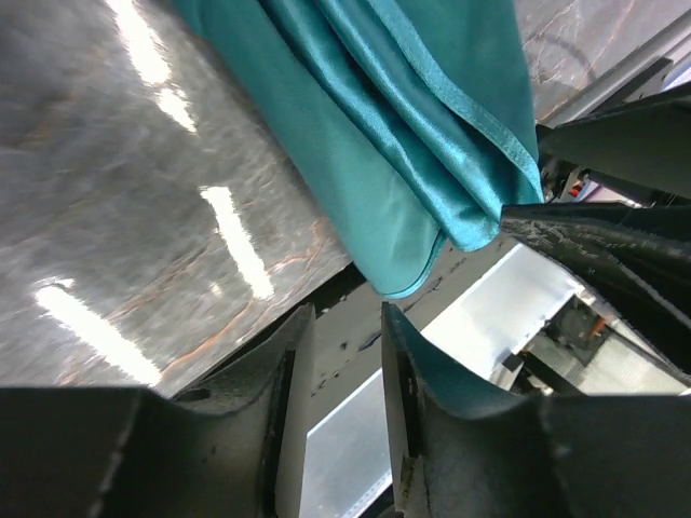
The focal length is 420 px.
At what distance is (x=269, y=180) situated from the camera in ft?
0.49

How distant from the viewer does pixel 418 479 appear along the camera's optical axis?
0.237 feet

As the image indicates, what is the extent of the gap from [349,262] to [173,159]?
11.3 cm

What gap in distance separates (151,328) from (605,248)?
15.4 cm

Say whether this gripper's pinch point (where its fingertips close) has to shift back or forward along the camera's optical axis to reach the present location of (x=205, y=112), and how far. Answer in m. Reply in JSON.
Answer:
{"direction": "back", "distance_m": 0.030}

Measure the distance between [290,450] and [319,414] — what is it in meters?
0.22

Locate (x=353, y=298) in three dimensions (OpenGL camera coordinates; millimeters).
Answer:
(1, -21, -241)

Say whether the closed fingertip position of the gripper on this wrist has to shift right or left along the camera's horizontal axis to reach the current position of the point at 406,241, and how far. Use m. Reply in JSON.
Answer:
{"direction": "right", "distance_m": 0.028}

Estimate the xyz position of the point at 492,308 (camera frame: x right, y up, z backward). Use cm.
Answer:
(15.6, -5.2, -46.8)

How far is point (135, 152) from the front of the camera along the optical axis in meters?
0.11

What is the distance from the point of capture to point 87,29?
9.0cm

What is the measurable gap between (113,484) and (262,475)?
0.04 meters

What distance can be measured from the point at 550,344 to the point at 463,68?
445.3cm

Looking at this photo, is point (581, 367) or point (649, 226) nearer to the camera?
point (649, 226)

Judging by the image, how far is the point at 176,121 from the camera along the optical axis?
0.12 m

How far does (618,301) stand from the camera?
13.9 centimetres

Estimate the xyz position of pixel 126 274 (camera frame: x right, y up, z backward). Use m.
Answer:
(-0.070, -0.004, -0.132)

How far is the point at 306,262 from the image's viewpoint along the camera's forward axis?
0.631 ft

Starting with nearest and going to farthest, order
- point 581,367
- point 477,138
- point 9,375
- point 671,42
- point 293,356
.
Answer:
point 293,356 → point 9,375 → point 477,138 → point 671,42 → point 581,367

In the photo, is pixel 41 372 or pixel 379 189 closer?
pixel 41 372

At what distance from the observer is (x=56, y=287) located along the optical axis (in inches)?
4.67

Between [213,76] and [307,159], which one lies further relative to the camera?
[307,159]

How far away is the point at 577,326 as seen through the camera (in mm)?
3828

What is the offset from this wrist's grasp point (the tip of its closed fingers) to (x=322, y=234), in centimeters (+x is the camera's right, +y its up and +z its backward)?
(-1.1, 3.0, -3.9)

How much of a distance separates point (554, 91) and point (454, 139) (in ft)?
0.50

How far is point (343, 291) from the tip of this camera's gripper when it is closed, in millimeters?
83

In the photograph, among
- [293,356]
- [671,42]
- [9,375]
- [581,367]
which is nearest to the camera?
[293,356]
